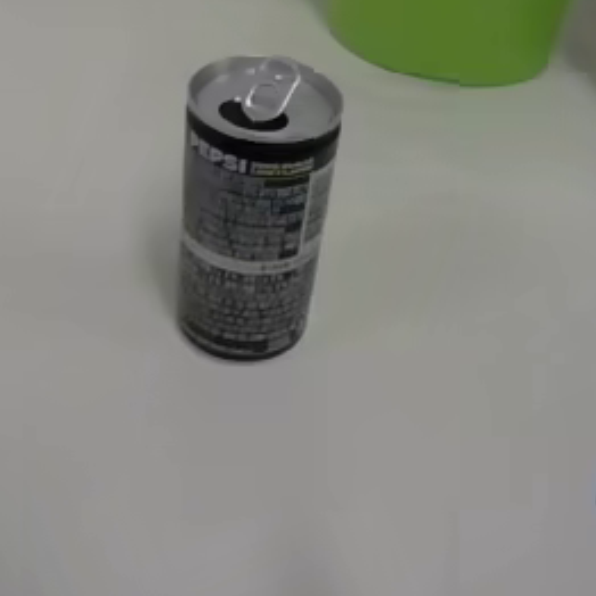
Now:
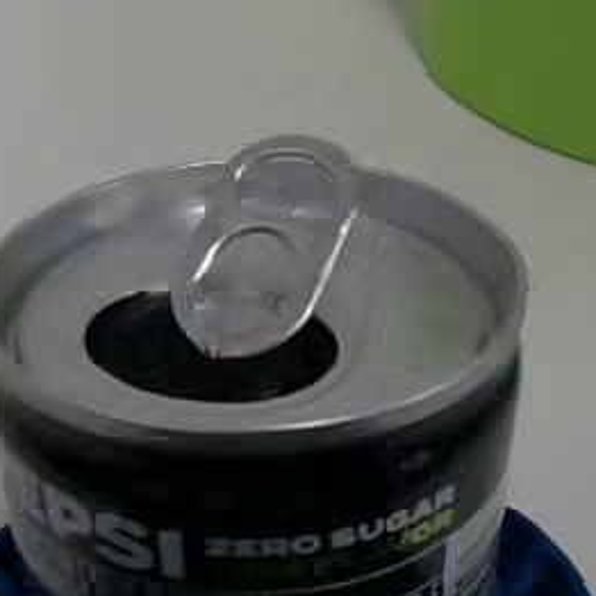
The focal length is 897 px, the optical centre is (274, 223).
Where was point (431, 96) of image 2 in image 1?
[342, 53]
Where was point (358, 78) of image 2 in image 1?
[297, 46]
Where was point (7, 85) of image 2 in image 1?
[95, 62]
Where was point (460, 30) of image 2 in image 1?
[355, 13]
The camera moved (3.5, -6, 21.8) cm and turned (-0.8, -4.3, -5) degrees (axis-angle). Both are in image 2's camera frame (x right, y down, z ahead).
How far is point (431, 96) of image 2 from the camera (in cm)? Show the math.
Same point in image 1: (342, 53)
Lens distortion: small
Corrected for the turn = (342, 53) rotated by (0.8, 4.3, 5) degrees = (426, 48)
Disparity in y = 48 − 96 = -48 px
Pixels from centre = 48 − 223 = -175 px
Depth = (focal length × move down − pixels from centre × move ahead) ÷ disparity = (897 × (-6) − (-175) × 21.8) ÷ (-48) = (-5382 − (-3815)) ÷ (-48) = -1567 ÷ (-48) = 32.6 cm
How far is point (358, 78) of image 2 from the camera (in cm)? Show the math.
Same point in image 1: (297, 46)
Lens distortion: small
Corrected for the turn = (297, 46) rotated by (0.8, 4.3, 5) degrees = (381, 38)
Disparity in y = 38 − 78 = -40 px
Pixels from centre = 38 − 223 = -185 px
Depth = (focal length × move down − pixels from centre × move ahead) ÷ disparity = (897 × (-6) − (-185) × 21.8) ÷ (-40) = (-5382 − (-4033)) ÷ (-40) = -1349 ÷ (-40) = 33.7 cm
